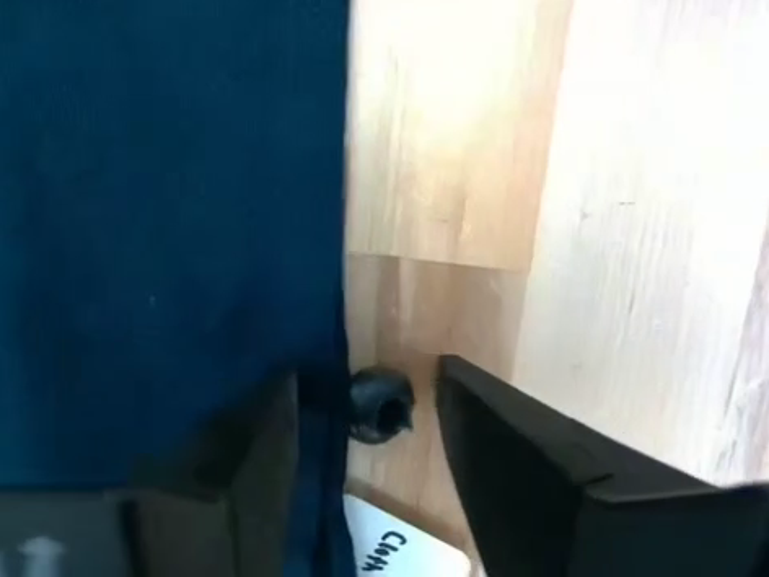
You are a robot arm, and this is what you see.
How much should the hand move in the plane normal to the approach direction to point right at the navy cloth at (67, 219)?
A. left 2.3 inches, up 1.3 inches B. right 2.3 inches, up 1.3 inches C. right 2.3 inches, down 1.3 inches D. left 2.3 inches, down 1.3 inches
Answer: A.
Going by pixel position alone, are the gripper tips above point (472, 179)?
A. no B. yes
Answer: A.
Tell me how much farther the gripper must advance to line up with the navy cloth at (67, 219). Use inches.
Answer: 0.2 inches.
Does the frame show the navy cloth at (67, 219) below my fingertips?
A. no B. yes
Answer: A.
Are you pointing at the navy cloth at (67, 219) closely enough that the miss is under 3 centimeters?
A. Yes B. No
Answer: B.
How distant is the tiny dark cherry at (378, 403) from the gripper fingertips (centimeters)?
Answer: 0.7 centimeters.
